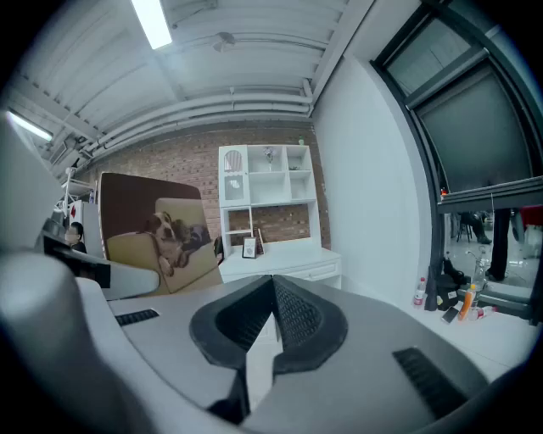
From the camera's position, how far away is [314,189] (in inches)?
53.14

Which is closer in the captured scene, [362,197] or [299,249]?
[362,197]

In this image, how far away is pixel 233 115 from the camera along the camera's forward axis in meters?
1.46

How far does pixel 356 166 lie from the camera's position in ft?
3.58

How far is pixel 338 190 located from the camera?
4.748 feet

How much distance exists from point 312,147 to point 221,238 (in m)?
1.71

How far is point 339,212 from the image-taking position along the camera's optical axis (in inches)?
57.49

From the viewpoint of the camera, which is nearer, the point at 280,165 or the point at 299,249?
the point at 299,249

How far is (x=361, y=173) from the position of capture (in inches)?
41.26

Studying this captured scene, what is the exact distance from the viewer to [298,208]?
1.64 meters

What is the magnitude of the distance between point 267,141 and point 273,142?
3.36 inches

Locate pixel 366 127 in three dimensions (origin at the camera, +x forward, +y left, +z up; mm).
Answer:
(853, -831, 765)

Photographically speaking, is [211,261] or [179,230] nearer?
[179,230]

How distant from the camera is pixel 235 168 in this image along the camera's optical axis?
1.26 metres

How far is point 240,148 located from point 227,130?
0.64 m

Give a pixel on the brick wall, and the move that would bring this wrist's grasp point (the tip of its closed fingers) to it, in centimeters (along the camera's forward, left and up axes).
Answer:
(285, 222), offset (150.7, -16.9, -5.5)

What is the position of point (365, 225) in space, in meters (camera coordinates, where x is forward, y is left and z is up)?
(1.085, -0.896, -0.115)

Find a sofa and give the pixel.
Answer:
(132, 258)

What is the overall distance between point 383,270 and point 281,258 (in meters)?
0.93
